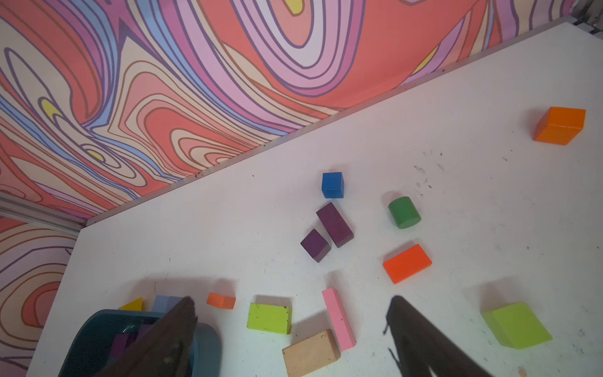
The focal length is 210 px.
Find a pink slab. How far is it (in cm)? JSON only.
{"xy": [346, 339], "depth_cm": 24.0}
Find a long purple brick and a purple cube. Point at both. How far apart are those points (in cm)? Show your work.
Long purple brick: pixel (340, 232), depth ≈ 31.0 cm
Purple cube: pixel (317, 246), depth ≈ 29.9 cm
Offset across the image ≈ 3.9 cm
Depth offset = 31.0 - 29.9 = 1.1 cm
Total distance = √(offset across the image² + depth offset²) = √(3.9² + 1.1²) = 4.1 cm
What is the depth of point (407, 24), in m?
0.349
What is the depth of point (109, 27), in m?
0.300
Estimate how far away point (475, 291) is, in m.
0.240
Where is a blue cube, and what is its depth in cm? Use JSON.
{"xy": [331, 178], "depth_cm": 33.8}
